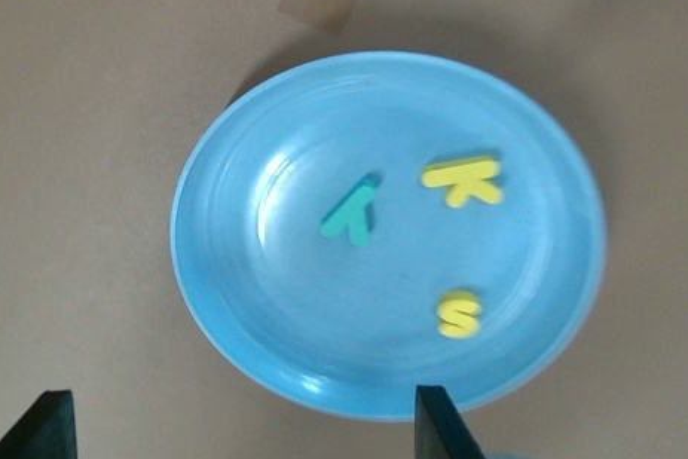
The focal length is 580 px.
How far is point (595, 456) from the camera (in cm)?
32.9
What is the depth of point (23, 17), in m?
0.269
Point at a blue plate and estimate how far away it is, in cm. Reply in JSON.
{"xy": [250, 326], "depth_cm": 30.4}
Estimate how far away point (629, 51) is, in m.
0.236
